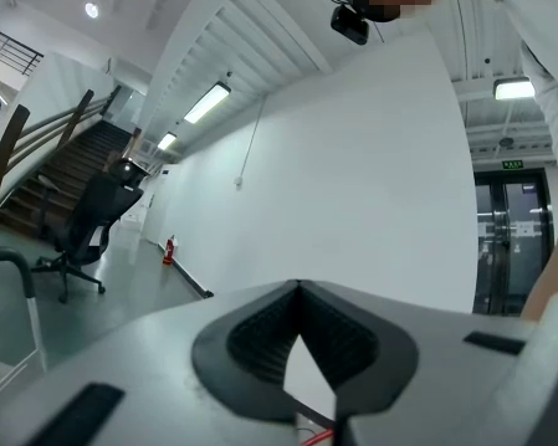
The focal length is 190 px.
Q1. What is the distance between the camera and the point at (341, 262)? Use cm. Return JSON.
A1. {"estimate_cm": 101.0}

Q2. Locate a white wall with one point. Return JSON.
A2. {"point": [327, 182]}

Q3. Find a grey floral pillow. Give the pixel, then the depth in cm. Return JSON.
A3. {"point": null, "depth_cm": null}

